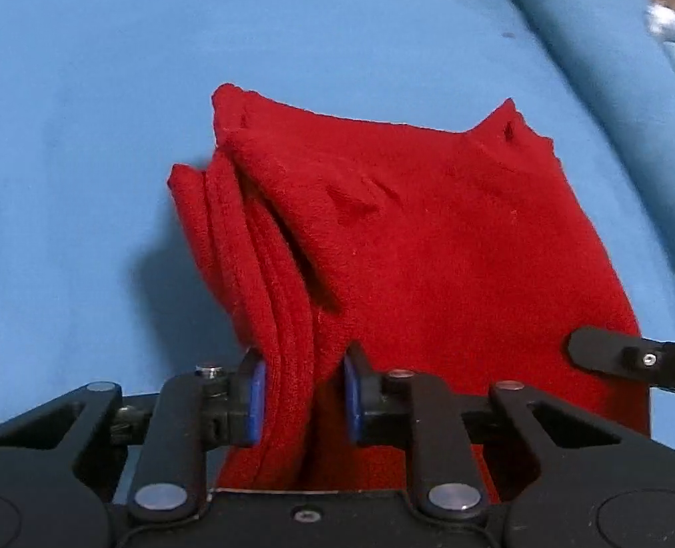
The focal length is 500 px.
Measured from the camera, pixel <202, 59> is 0.346 metres away.
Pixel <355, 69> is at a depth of 0.449 metres.
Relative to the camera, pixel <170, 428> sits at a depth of 0.081 metres.
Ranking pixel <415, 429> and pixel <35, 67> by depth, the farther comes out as pixel <35, 67>.
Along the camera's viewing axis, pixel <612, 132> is 0.716 metres out.
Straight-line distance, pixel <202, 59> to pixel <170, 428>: 0.335 metres.
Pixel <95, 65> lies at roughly 0.289 metres from the camera.
